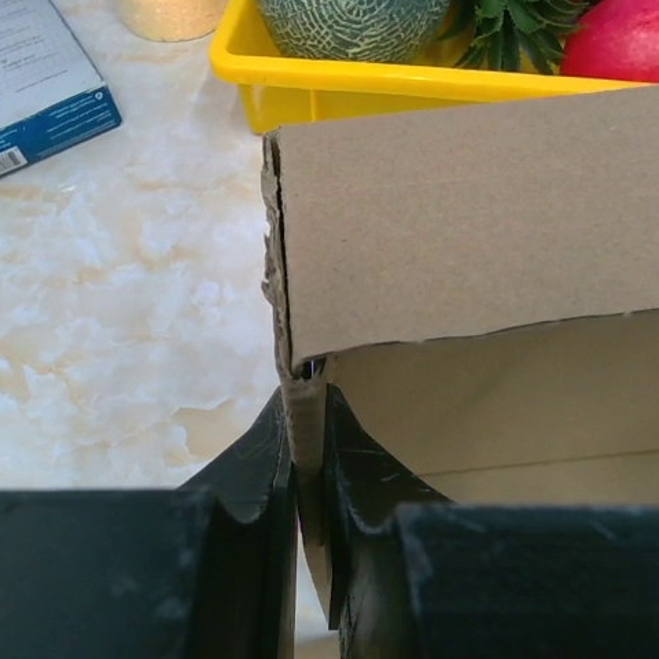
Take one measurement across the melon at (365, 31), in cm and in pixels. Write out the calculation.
Physical size ≈ 10.2 cm
Edges: (268, 31), (438, 31)
Size in pixels = 438 − 268 = 170 px
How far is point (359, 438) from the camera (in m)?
0.10
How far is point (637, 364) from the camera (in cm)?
17.4
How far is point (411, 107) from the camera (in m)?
0.30
